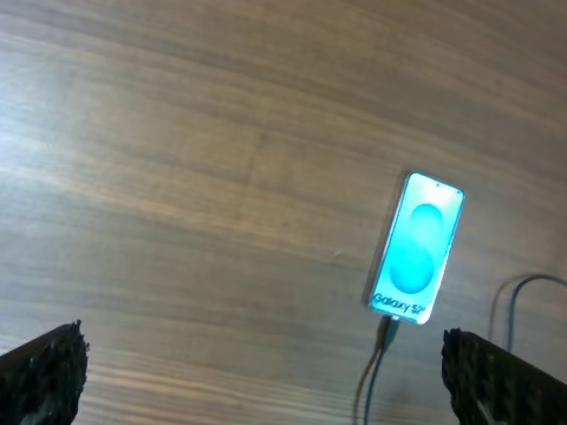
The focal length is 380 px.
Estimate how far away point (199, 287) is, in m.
0.346
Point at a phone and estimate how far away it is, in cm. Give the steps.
Position in the image: (406, 275)
Edge pixels: (393, 315), (437, 179)
Size in the image = sqrt((437 - 393)^2 + (315 - 179)^2) = 143 px
Physical size: about 14.6 cm
Depth = focal length * physical size / size in the image = 380 * 14.6 / 143 = 38.8 cm
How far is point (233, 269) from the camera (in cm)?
35.3
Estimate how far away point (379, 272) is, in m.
0.385
